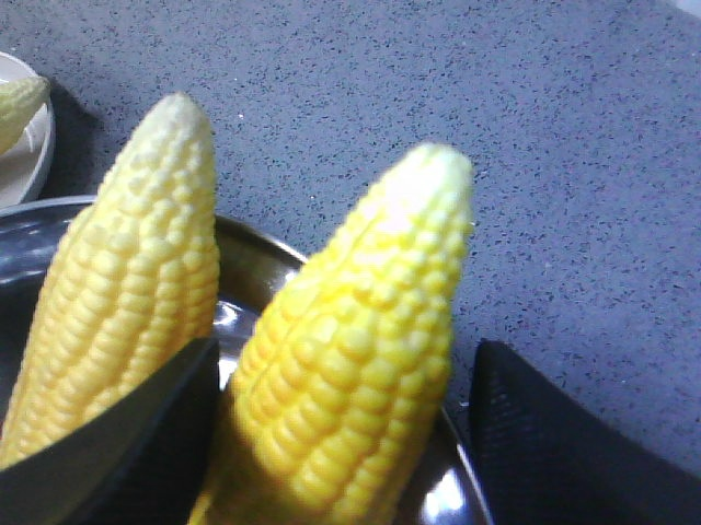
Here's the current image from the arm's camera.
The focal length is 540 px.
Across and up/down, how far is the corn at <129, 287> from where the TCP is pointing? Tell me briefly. Go 5.2 centimetres left and 1.6 centimetres up.
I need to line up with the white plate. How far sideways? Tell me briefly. It's 20.2 centimetres left.
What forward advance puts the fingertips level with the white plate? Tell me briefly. About 24.1 centimetres.
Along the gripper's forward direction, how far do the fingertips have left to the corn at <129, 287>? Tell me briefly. About 1.5 centimetres.
